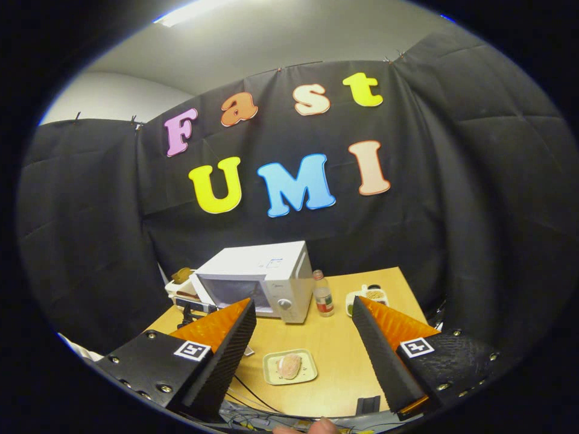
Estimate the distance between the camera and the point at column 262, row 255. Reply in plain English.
About 684mm.
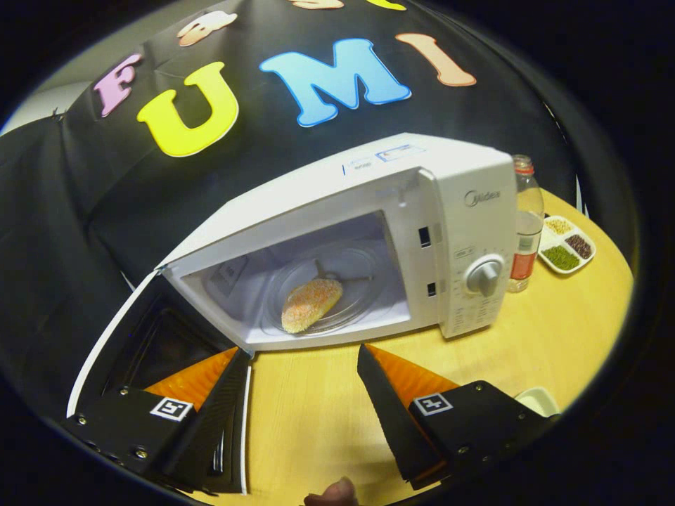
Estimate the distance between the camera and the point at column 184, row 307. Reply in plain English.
About 242mm.
